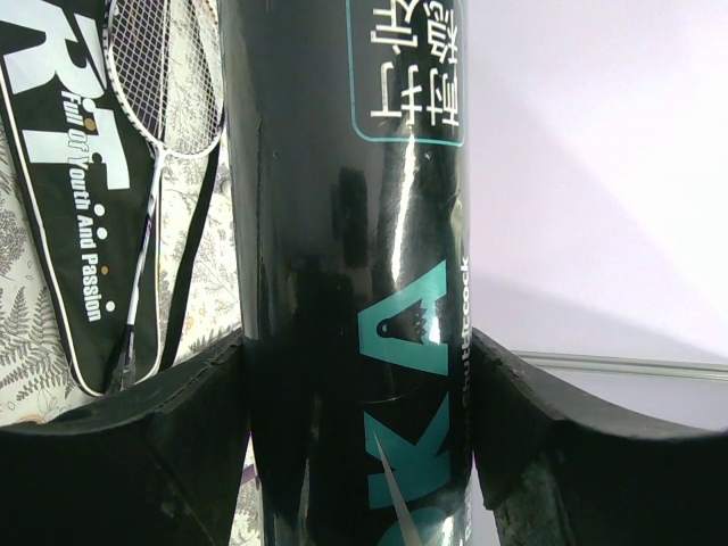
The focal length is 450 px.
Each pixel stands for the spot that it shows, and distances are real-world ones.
[request] Measure the straight-line distance from pixel (316, 338) to pixel (469, 355). No need to be exact. Reply in plain English.
[reply] My estimate is 43 millimetres.
[request] Pixel (636, 195) or pixel (412, 195): which one is nearer the camera? Reply in plain English.
[reply] The nearer one is pixel (412, 195).
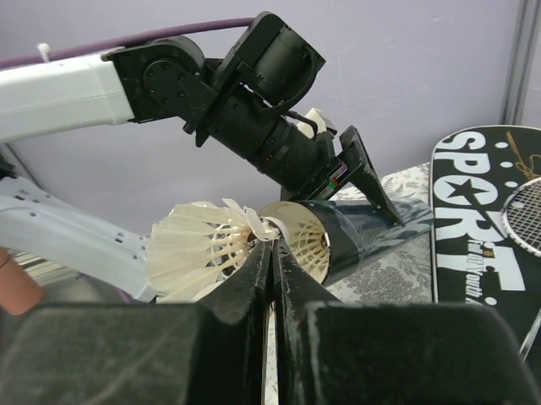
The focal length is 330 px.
[request] Measure the straight-line distance from pixel (515, 41) to pixel (486, 145). No need to be exact. Reply in plain English.
[reply] My estimate is 217 millimetres.
[request] Pixel (515, 41) or pixel (412, 369): which one is nearer the camera? Reply in plain English.
[reply] The nearer one is pixel (412, 369).
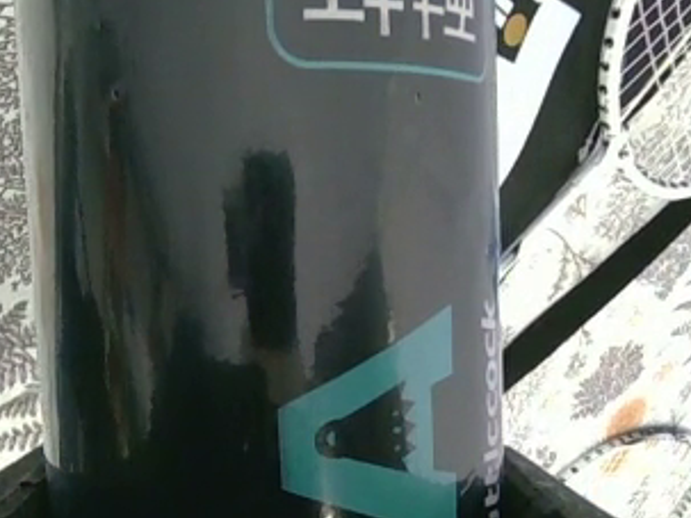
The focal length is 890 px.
[request] Measure the straight-line distance from pixel (103, 432) to pixel (482, 201). No need to be exact. Reply in plain English.
[reply] My estimate is 54 millimetres.
[request] Pixel (584, 272) or pixel (103, 432): which one is nearer the camera? Reply in plain English.
[reply] The nearer one is pixel (103, 432).
